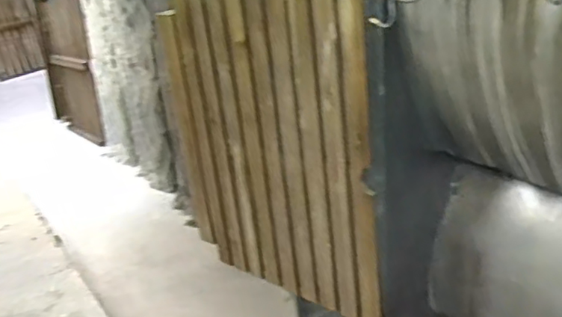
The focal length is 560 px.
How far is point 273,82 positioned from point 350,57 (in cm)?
21.5

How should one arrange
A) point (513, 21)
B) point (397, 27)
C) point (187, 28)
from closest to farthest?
1. point (187, 28)
2. point (513, 21)
3. point (397, 27)

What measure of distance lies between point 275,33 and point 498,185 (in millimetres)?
1433

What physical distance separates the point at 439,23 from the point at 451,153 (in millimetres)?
613

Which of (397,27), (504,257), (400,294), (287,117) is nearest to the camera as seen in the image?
(287,117)

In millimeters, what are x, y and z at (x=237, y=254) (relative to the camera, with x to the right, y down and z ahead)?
(-121, 266, 1543)

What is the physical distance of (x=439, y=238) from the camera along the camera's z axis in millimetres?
2422

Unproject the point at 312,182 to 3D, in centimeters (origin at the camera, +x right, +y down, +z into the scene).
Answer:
(7.0, 5.3, 122.7)

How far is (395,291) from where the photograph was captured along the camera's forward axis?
2.477m

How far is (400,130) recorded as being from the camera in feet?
7.314

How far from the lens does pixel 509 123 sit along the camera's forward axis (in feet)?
6.058

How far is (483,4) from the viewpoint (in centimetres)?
169.2

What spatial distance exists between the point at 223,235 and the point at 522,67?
3.358ft

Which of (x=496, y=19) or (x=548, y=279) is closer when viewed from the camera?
(x=496, y=19)

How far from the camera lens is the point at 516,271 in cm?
223.2

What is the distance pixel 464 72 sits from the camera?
1860mm

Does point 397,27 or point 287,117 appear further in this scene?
point 397,27

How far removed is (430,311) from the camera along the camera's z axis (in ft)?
8.169

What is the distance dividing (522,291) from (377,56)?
3.614 ft

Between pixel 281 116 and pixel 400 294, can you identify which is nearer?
pixel 281 116

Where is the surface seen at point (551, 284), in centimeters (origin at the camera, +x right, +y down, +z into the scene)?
(103.4, 48.2, 213.6)

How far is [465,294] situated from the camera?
2410 millimetres

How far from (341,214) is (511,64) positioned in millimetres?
859
